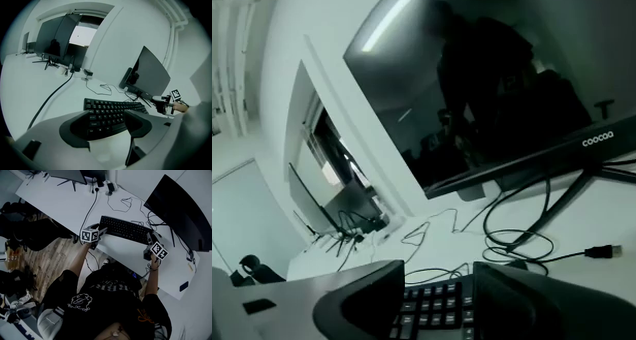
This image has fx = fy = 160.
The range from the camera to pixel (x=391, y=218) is 62 centimeters.
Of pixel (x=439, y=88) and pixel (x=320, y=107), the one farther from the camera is pixel (x=320, y=107).
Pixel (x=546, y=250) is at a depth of 16 centimeters.
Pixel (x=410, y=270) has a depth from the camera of 31 centimeters.
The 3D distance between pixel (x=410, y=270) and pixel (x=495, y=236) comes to 20 centimeters.
